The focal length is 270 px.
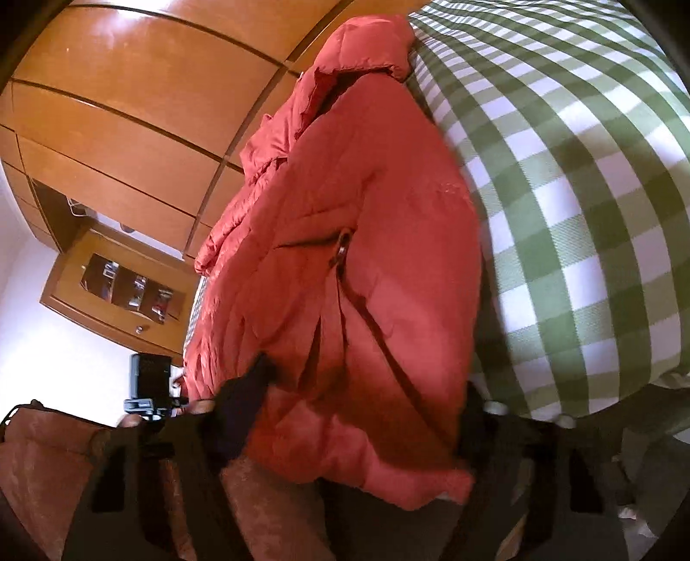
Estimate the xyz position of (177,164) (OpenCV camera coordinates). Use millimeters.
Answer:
(-558, -429, 689)

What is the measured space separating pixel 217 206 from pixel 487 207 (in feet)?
3.264

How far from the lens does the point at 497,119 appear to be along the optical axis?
0.313 ft

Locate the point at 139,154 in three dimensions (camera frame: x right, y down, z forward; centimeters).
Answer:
(-69.8, -47.4, 61.9)

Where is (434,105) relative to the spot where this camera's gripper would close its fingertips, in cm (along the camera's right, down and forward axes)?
(6.2, -16.7, 1.5)

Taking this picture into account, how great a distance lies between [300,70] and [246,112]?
19.0 centimetres

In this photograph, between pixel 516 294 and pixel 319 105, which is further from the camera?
pixel 319 105

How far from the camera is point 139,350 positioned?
1860mm

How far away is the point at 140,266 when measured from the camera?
200.5cm

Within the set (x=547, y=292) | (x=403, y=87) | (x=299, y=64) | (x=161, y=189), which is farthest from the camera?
(x=161, y=189)

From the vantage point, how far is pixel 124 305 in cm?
190.3

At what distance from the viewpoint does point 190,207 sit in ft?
2.905

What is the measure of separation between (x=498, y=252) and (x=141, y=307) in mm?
2760

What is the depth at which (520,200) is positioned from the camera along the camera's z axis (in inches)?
3.38

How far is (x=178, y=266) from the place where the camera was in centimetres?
215.5

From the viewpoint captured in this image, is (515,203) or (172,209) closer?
(515,203)

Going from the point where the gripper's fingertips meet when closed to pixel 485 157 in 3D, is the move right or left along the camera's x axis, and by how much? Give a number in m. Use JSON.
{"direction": "right", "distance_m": 0.066}

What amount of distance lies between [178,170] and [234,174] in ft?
0.719

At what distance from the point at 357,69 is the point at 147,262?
259.1cm

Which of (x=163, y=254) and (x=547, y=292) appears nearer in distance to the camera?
(x=547, y=292)

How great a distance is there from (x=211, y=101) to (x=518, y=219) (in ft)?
2.485

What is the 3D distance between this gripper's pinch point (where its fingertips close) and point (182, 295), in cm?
270.3

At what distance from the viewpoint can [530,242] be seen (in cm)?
8.2

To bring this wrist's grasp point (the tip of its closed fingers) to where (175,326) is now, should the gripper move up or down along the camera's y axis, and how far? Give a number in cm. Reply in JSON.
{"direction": "down", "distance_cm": 28.2}

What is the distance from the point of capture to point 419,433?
0.086 meters

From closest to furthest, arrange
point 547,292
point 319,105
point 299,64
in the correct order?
point 547,292
point 319,105
point 299,64

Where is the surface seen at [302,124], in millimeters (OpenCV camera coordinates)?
(-50, -206, 276)
